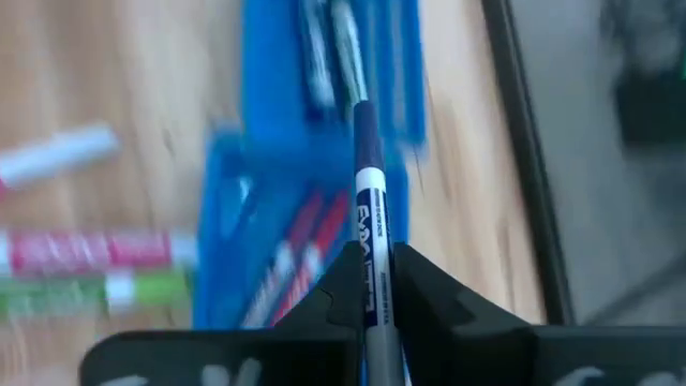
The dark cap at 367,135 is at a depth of 4.7 inches.
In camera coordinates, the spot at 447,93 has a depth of 12.4 inches.
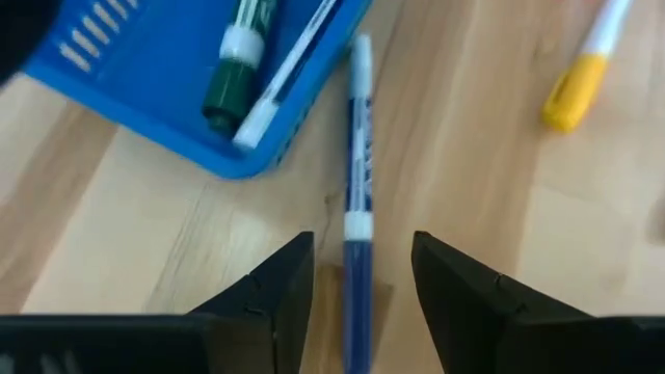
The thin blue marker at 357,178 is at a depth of 5.3 inches.
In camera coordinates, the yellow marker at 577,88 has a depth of 5.6 inches.
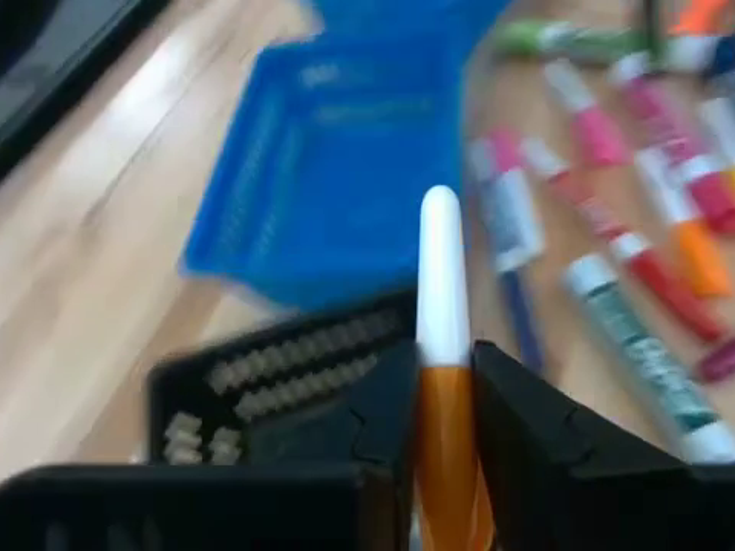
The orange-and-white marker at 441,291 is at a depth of 4.2 inches.
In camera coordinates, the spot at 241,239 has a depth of 9.7 inches.
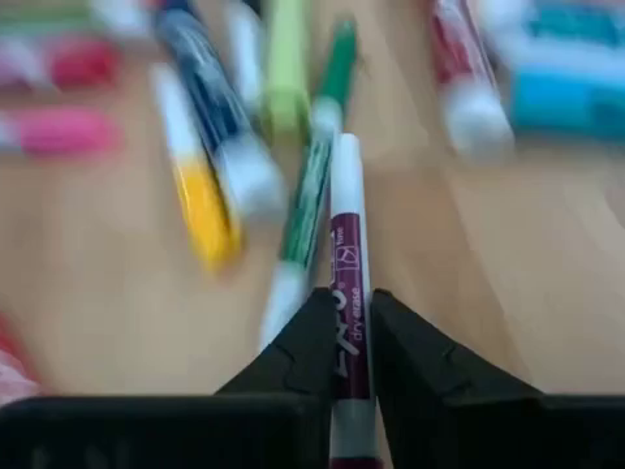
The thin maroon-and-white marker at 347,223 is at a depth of 4.5 inches.
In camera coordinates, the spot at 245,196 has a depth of 5.4 inches.
